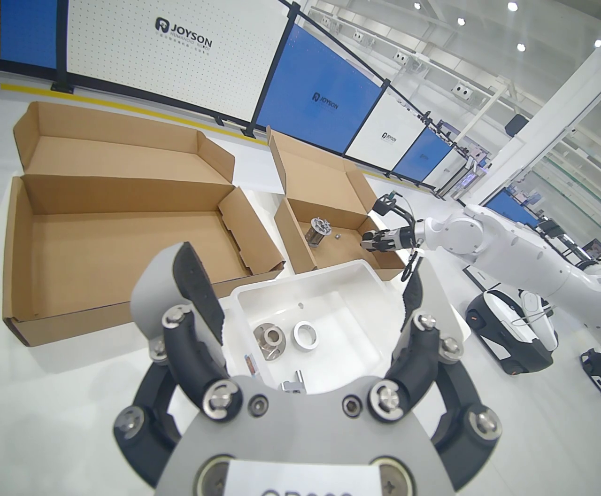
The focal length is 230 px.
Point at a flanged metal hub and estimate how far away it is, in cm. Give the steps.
Location: (268, 341)
Endpoints: (264, 323), (279, 356)
Size in the image = √((279 - 264)² + (356 - 323)²) = 36 px
Physical size ≈ 5.6 cm
Distance = focal length × physical size / size in the image = 230 × 5.6 / 36 = 35.8 cm
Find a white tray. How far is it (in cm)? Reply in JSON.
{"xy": [366, 282], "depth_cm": 45.5}
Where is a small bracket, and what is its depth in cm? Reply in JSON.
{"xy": [293, 383], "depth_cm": 31.9}
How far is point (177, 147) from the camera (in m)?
0.537
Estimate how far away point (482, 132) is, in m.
3.922
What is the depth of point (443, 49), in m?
3.893
